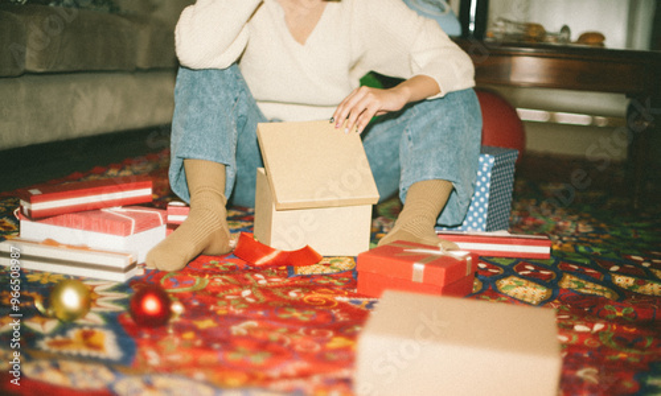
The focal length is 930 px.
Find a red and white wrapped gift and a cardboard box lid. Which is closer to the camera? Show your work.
Red and white wrapped gift: at (102, 229), depth ~ 129.8 cm
Cardboard box lid: at (467, 322), depth ~ 103.7 cm
Depths: 103.7 < 129.8
Closer to the camera: cardboard box lid
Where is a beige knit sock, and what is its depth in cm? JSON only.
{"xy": [197, 221], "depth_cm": 133.9}
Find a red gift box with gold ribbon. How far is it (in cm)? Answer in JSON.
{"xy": [85, 196], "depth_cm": 132.5}
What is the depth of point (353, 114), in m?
1.412
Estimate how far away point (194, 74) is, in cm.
141.8
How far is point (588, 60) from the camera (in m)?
1.998
